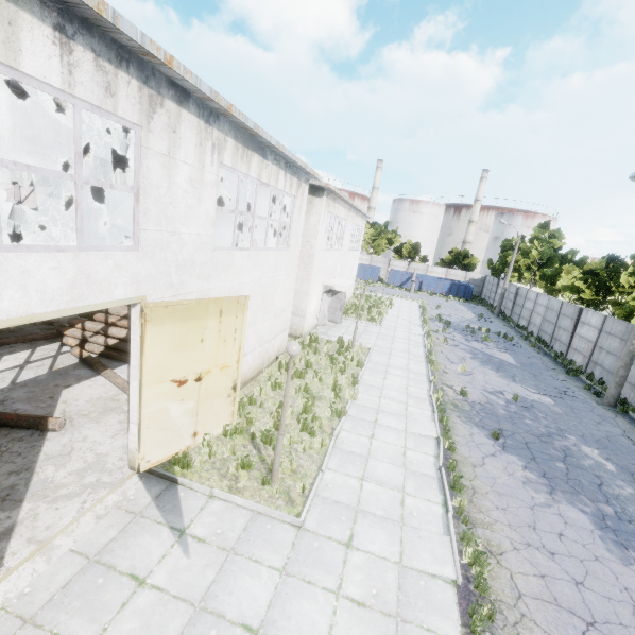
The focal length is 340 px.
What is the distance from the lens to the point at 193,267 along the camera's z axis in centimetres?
795

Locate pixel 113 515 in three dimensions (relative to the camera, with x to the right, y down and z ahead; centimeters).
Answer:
(-390, 378, 641)

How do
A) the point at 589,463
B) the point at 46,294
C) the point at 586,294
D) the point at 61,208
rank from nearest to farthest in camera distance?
the point at 46,294 → the point at 589,463 → the point at 61,208 → the point at 586,294

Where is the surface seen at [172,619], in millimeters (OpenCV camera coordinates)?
(-2125, 4429, 4896)

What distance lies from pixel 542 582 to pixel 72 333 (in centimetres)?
1553

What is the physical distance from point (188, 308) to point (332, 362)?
29.8 feet

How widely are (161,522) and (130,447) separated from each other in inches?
70.9

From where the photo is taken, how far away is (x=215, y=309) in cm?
792

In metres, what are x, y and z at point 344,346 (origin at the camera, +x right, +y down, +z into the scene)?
(1.47, 1.60, 18.46)

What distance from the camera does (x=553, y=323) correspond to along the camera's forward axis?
2675 cm

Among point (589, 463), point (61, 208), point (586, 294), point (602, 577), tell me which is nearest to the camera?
point (602, 577)

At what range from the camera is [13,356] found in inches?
460

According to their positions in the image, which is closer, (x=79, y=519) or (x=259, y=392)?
(x=79, y=519)

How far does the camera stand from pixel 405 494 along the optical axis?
8.19 meters

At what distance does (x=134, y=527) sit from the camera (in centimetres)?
624

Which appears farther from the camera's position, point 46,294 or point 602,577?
point 602,577

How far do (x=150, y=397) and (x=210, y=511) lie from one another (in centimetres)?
264

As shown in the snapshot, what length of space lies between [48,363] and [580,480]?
1728 centimetres

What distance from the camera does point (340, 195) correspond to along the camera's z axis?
19.0 meters

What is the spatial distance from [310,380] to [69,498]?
8248 mm

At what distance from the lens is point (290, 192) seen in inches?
501

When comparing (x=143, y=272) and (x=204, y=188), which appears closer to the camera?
(x=143, y=272)

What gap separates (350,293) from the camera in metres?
33.0
